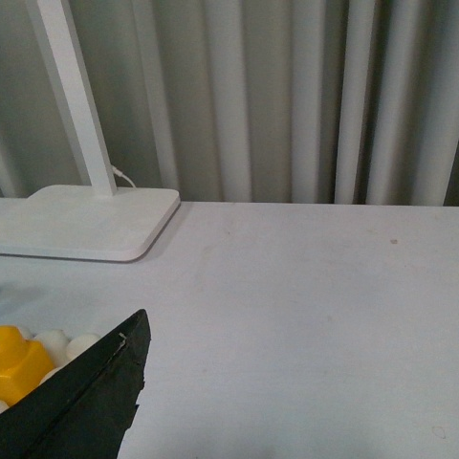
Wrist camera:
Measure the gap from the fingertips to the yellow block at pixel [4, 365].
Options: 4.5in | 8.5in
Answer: 8.5in
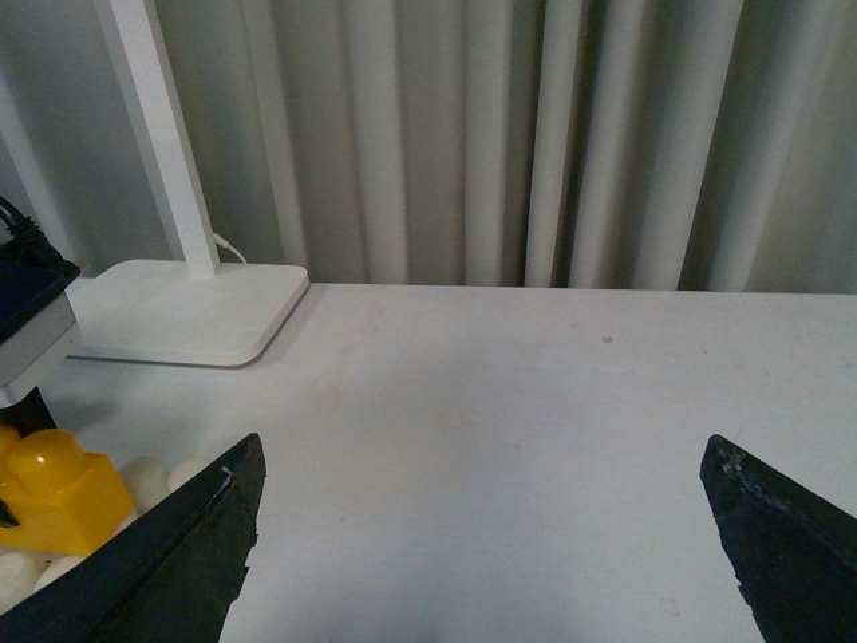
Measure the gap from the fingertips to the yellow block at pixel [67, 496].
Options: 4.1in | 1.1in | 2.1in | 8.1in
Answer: 8.1in
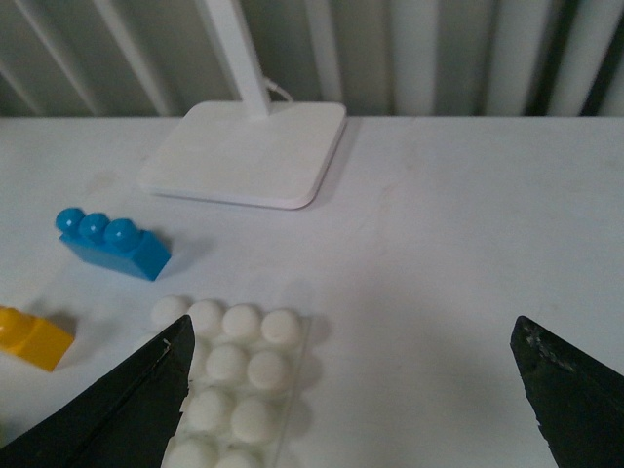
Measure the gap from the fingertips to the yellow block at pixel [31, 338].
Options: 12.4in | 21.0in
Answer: 12.4in
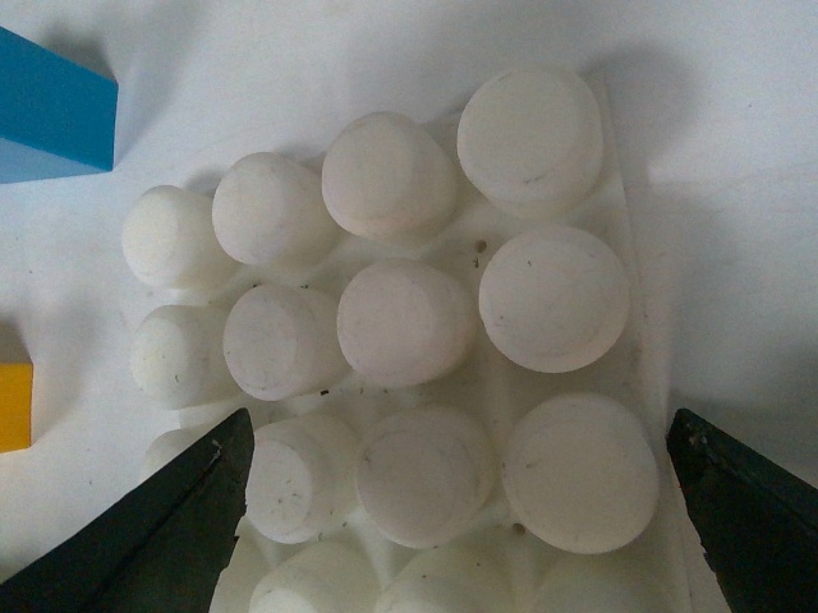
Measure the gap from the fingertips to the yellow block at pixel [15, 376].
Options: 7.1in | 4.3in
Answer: 7.1in
